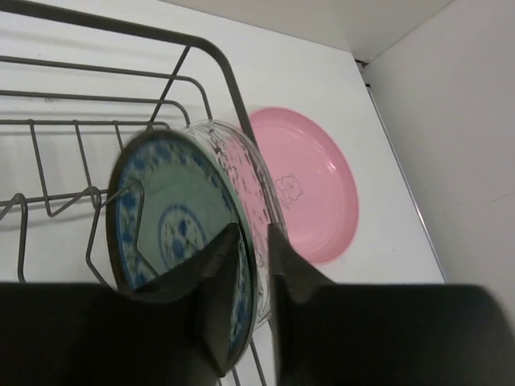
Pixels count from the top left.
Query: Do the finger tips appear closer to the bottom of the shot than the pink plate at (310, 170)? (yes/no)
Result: Yes.
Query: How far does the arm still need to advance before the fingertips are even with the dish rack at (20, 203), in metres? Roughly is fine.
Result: That'd be 0.06 m.
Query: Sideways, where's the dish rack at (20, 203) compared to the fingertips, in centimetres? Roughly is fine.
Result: It's 17 cm left.
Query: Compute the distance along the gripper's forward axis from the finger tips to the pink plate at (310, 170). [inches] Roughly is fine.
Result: I'd say 8 in.
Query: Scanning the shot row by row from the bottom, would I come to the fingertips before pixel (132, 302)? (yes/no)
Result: No.
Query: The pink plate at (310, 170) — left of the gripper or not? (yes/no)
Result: no
